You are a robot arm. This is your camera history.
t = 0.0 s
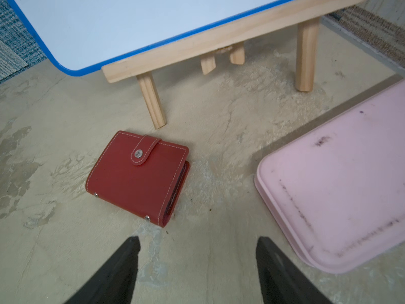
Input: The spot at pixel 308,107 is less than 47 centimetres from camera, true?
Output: yes
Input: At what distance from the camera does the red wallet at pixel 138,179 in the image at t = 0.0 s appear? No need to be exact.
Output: 18 centimetres
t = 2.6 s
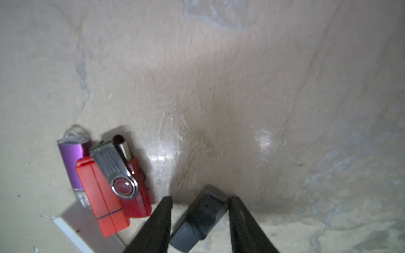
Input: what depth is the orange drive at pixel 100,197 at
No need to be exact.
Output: 9 centimetres
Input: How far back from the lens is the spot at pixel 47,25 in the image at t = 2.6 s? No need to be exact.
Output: 8 centimetres
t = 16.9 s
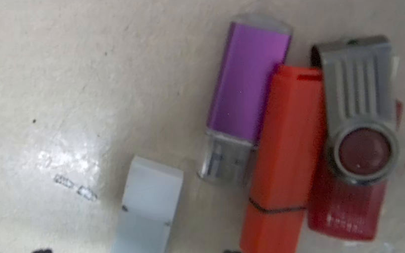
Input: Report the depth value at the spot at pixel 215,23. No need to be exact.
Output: 11 centimetres
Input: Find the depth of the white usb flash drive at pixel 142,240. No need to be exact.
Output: 12 centimetres
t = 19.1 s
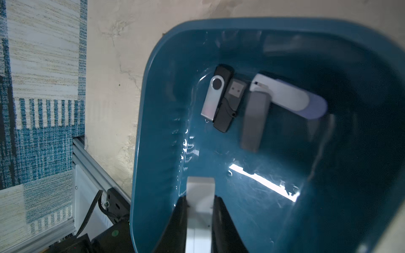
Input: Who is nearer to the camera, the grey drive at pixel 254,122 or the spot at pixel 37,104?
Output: the grey drive at pixel 254,122
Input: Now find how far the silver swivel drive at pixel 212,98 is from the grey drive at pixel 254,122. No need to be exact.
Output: 5 centimetres
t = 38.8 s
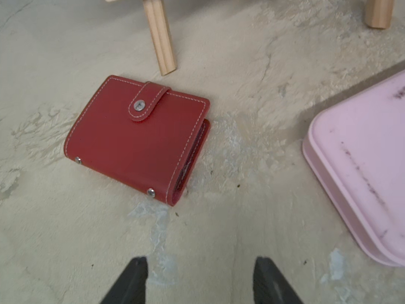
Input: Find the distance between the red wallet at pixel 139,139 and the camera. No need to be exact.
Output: 19 centimetres
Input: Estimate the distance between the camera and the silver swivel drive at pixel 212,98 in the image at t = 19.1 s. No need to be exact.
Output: 16 centimetres
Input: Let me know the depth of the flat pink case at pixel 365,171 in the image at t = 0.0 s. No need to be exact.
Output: 13 centimetres
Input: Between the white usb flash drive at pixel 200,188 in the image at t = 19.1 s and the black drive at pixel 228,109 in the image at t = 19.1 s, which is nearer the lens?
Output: the white usb flash drive
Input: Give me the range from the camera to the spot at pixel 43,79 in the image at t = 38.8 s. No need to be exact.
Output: 27 centimetres
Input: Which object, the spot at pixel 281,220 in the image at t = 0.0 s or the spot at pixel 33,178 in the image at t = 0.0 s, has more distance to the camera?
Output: the spot at pixel 33,178 in the image at t = 0.0 s
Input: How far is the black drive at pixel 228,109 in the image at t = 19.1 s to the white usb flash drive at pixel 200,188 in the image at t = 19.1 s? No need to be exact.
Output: 9 centimetres
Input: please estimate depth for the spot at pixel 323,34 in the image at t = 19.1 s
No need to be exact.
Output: 7 centimetres
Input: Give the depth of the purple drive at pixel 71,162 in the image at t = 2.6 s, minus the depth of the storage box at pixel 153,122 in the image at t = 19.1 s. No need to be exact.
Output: -6 centimetres
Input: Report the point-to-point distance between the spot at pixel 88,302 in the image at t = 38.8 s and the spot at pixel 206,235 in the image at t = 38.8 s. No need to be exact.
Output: 9 centimetres
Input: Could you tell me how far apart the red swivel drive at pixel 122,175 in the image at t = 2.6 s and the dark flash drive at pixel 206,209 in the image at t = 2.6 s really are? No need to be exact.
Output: 6 centimetres
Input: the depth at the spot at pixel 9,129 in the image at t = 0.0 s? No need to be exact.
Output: 30 centimetres
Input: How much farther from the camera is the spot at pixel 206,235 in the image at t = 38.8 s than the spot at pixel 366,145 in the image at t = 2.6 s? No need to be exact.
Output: 10 centimetres
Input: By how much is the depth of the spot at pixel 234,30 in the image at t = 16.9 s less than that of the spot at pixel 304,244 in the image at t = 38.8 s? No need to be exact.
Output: 6 centimetres
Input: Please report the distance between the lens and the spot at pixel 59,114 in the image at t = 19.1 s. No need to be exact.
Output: 38 centimetres
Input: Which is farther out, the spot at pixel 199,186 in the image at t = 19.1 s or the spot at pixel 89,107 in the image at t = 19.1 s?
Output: the spot at pixel 89,107 in the image at t = 19.1 s
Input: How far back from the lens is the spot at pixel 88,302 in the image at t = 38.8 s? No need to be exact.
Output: 18 centimetres
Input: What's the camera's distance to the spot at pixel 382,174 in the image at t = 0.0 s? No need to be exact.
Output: 13 centimetres
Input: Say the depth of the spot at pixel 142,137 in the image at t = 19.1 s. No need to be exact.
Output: 14 centimetres
